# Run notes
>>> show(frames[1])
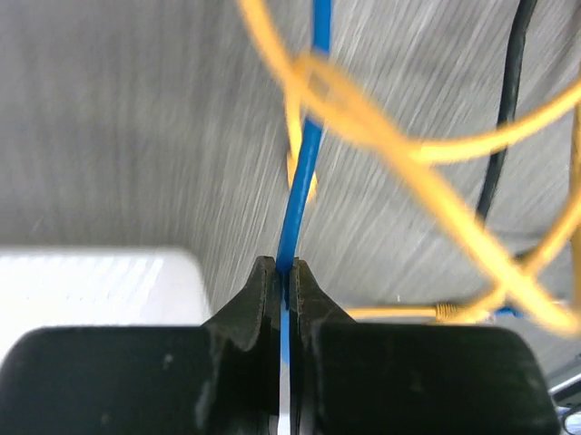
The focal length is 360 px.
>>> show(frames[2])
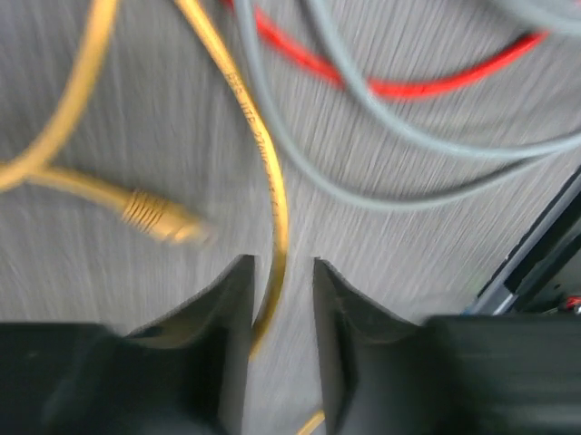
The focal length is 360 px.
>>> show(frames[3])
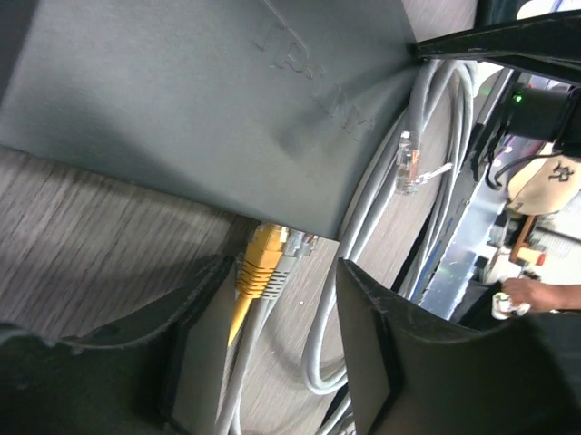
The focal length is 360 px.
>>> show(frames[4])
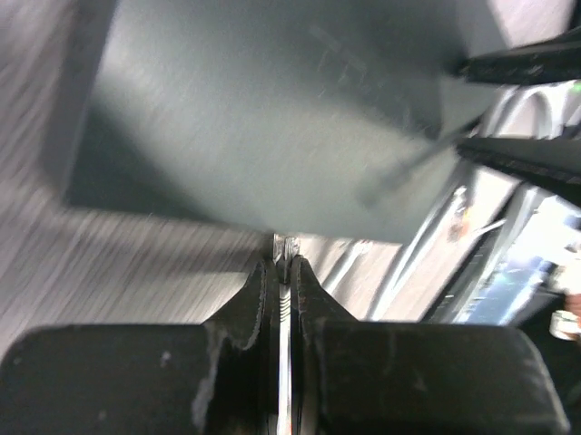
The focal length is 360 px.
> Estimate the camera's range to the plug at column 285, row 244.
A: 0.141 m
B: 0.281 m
A
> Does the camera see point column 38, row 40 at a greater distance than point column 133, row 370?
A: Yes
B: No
A
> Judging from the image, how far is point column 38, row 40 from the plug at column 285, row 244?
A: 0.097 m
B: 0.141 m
A
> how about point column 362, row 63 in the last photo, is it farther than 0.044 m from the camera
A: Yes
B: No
A
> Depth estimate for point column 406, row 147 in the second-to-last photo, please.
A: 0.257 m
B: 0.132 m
B
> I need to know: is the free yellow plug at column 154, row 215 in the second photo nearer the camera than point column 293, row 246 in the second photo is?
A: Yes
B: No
A
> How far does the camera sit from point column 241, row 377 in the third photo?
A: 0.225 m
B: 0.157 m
B
